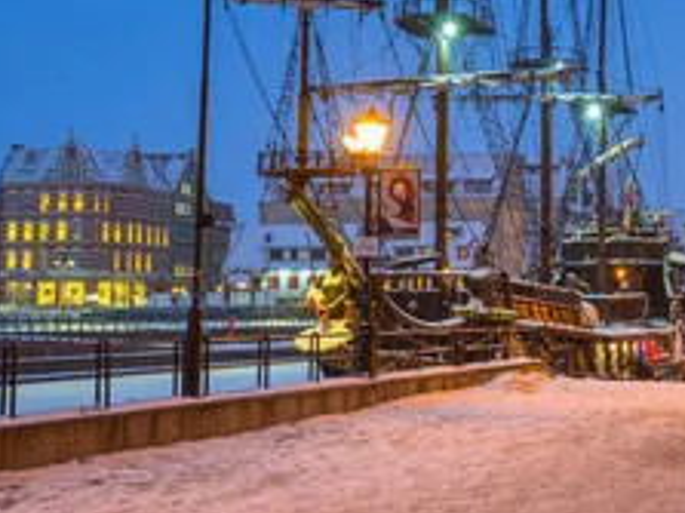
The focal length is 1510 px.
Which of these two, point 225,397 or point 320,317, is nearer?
point 225,397

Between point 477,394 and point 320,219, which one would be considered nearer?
point 477,394

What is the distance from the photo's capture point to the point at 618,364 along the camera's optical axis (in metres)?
42.8

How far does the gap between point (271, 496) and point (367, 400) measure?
900 centimetres

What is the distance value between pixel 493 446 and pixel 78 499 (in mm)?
5895

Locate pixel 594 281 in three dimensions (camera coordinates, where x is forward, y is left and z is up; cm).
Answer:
(5579, -937, -93)

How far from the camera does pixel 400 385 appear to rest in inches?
962

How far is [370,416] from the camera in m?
21.6

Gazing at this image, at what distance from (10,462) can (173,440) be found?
3.01 meters

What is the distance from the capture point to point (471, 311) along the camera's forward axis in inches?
1441

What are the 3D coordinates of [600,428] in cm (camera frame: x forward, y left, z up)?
(2024, -346, -231)

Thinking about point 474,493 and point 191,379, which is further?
point 191,379

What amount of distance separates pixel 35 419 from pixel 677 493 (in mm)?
6504

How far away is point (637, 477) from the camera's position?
14977 millimetres

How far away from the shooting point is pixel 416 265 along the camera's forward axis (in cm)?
4495

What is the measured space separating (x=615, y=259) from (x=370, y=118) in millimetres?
34232

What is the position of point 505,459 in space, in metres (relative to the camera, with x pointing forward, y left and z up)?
(16.63, -1.79, -2.21)

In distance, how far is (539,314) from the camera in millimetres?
40769

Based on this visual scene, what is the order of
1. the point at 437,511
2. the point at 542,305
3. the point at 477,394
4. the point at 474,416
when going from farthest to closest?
the point at 542,305 > the point at 477,394 > the point at 474,416 > the point at 437,511

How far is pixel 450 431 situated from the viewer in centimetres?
1965

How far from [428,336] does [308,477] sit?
1571cm

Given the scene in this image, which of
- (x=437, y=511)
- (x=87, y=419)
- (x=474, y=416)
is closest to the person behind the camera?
(x=437, y=511)

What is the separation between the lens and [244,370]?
147 ft
